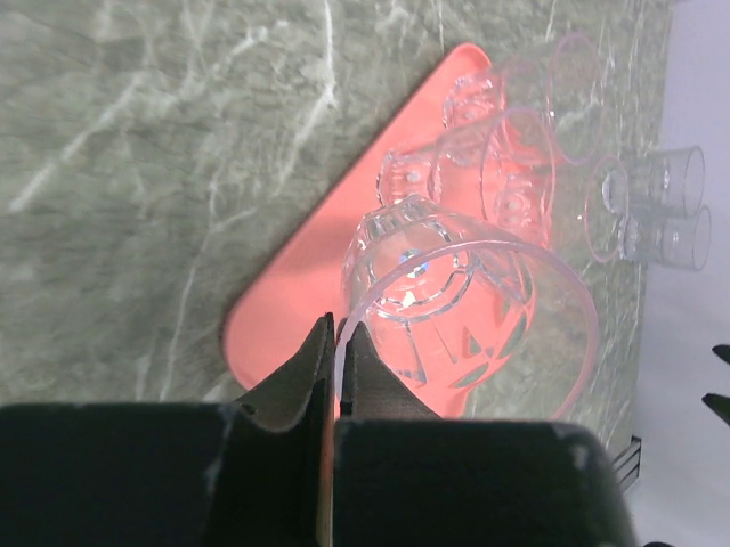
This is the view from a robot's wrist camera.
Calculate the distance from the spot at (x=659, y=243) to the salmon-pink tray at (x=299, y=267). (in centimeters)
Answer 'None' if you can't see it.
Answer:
56
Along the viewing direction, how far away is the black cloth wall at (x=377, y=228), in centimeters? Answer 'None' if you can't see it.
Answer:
None
